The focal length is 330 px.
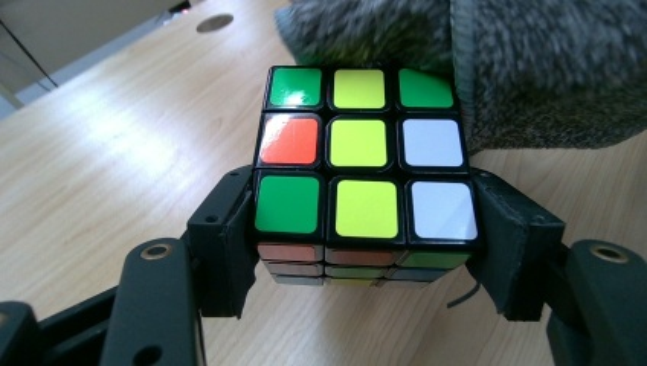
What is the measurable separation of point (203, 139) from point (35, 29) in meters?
1.366

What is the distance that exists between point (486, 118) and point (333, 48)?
0.051 metres

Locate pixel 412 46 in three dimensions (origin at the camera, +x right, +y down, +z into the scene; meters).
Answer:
(0.025, -0.038, 0.093)

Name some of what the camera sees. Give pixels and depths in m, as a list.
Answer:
- cube (365, 179): 0.075 m

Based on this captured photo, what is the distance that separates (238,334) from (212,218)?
114 mm

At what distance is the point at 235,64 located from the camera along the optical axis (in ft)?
1.091

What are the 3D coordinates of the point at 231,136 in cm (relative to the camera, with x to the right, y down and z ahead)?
(-7.1, -3.6, 25.8)

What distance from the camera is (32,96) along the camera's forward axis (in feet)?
4.052

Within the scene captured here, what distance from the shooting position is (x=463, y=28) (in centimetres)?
9.0

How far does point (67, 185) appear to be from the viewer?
257 mm

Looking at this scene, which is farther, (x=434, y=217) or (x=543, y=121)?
(x=543, y=121)

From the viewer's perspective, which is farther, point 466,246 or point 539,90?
point 539,90

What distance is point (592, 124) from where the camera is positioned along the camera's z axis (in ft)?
0.328

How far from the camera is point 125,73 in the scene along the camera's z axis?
14.43 inches

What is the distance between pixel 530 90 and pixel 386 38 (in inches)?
1.69

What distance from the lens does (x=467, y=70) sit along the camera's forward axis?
0.089 m

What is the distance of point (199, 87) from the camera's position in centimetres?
31.6

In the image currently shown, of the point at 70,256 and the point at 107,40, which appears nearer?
the point at 70,256
